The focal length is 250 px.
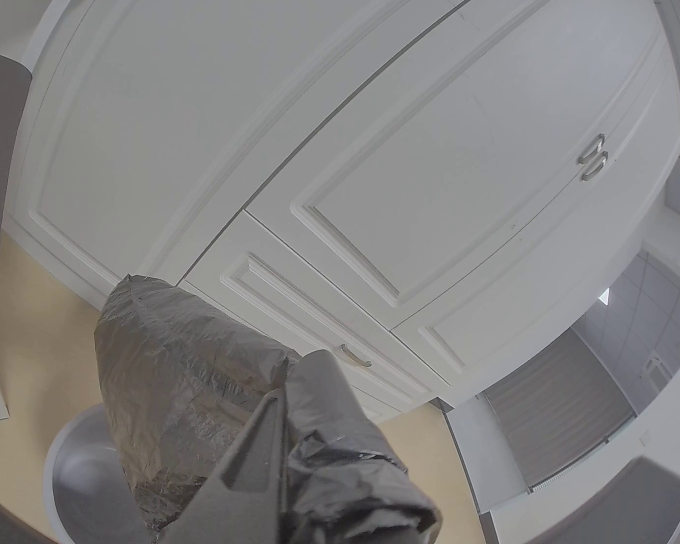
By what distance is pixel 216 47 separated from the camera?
0.228 meters

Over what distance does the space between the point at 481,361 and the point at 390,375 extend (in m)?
0.300

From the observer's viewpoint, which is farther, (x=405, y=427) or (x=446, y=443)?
(x=446, y=443)

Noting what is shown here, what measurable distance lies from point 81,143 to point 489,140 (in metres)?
0.654

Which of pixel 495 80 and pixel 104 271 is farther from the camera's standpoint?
pixel 104 271

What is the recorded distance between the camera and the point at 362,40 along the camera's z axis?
25.7 centimetres

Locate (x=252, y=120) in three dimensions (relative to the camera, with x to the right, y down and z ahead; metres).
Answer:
(-0.110, -0.203, 0.292)

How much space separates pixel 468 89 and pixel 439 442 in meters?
2.079

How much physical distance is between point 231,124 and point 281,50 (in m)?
0.119

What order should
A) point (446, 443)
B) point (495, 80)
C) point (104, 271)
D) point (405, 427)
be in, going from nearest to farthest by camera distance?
point (495, 80) < point (104, 271) < point (405, 427) < point (446, 443)

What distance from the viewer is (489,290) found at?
21.46 inches

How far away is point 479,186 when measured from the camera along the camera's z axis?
1.316ft

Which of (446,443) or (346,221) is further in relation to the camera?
(446,443)

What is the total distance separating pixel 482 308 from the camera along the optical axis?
1.888 feet

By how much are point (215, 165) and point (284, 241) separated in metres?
0.158

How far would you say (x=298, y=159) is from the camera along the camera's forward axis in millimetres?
333

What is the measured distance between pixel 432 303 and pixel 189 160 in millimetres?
519

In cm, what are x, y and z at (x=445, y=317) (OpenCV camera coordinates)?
(24.1, 10.2, 56.5)

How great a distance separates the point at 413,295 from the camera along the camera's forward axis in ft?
1.669

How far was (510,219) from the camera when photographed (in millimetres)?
450

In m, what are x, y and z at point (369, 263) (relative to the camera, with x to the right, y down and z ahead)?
(0.052, -0.015, 0.449)

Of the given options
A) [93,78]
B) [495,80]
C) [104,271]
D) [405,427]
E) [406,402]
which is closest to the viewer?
[93,78]

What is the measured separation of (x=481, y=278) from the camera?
1.702ft
